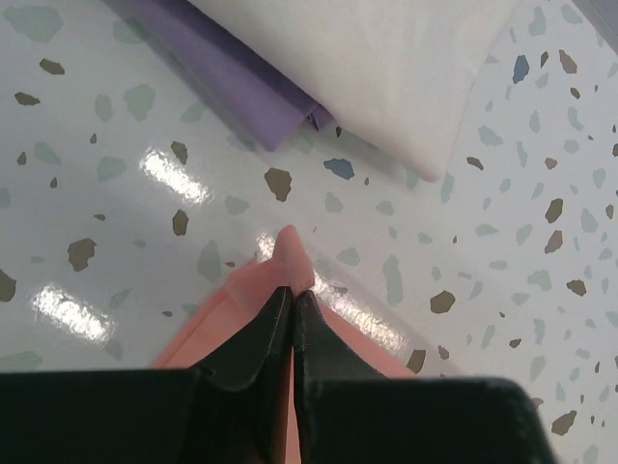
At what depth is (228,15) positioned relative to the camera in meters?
0.15

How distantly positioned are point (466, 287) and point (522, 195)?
78 millimetres

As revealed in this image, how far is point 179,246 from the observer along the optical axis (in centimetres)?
20.2

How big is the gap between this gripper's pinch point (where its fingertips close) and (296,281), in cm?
0.6

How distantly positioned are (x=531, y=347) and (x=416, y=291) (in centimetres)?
10.2

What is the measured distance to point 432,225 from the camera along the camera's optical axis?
0.24 m

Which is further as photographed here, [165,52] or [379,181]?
[379,181]

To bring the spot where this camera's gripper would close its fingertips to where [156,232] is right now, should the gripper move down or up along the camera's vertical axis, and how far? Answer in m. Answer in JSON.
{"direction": "up", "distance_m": 0.026}

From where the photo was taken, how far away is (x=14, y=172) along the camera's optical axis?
0.18m

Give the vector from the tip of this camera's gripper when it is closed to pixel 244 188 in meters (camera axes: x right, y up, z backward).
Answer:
(-0.031, 0.050, -0.063)

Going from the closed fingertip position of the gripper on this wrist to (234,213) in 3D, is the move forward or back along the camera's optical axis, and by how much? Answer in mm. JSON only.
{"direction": "forward", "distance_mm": 61}

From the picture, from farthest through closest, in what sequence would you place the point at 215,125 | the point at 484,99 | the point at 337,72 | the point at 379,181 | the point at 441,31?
the point at 484,99
the point at 379,181
the point at 215,125
the point at 441,31
the point at 337,72

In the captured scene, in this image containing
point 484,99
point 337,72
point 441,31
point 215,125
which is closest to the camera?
point 337,72

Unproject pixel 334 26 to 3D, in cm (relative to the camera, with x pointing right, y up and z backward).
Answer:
(0.8, 8.6, -15.5)

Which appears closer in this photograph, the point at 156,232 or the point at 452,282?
the point at 156,232

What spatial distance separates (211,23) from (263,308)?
140 mm

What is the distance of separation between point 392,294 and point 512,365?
0.11 metres

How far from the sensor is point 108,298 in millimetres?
192

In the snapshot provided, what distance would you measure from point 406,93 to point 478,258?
0.13 m

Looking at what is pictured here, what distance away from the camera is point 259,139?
19.1 centimetres

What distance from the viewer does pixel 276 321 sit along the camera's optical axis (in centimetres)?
10.5

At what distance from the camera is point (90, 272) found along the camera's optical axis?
0.19 meters

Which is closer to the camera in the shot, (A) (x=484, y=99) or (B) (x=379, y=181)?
(B) (x=379, y=181)

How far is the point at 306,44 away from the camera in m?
0.15

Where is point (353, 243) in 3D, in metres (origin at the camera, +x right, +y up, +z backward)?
(0.023, -0.005, -0.229)

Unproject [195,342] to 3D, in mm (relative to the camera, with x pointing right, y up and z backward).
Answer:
(-64, -58, -202)

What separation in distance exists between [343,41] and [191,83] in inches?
3.60
